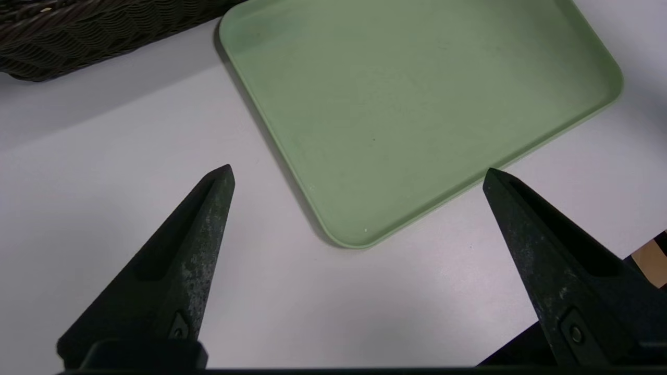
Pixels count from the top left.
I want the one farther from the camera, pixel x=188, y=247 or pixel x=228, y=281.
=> pixel x=228, y=281
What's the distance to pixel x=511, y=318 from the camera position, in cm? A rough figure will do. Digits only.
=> 31
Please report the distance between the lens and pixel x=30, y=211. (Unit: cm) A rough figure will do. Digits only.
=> 28
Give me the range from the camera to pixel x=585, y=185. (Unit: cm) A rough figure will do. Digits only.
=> 35
